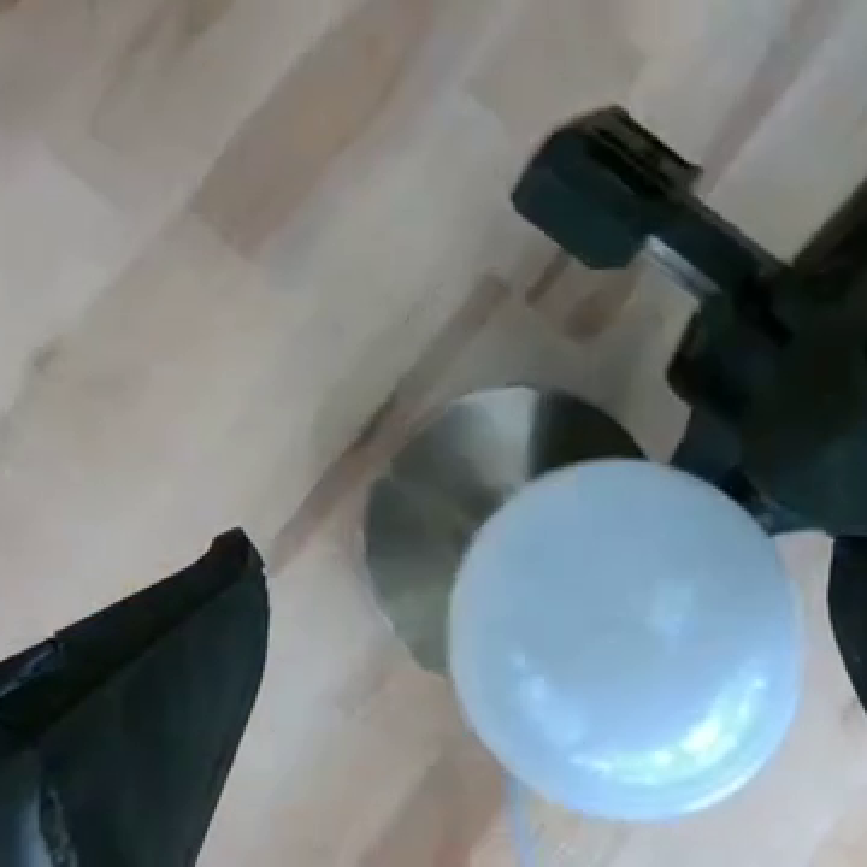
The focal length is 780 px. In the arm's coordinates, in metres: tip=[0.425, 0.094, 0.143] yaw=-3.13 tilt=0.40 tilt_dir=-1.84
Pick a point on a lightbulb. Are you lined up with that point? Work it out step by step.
Lightbulb: pixel (624, 632)
Where the gripper would land: (457, 505)
Gap right in the image ~ 0.020 m
Gap up in the image ~ -0.016 m
Image right, in the arm's axes = (cos(yaw), sin(yaw)) = (cos(-3.13), sin(-3.13)) = (-1.000, -0.012)
Image up, in the arm's axes = (-sin(yaw), cos(yaw)) = (0.012, -1.000)
Move = gap right * image right + gap up * image up = 0.020 * (-1.000, -0.012) + (-0.016) * (0.012, -1.000) = (-0.020, 0.016) m
New position = tip + move = (0.425, 0.094) + (-0.020, 0.016) = (0.405, 0.110) m
Length of the move = sqrt((-0.020)**2 + 0.016**2) = 0.026 m
Lined up (within 0.02 m)? 0.026 >= 0.02, so no
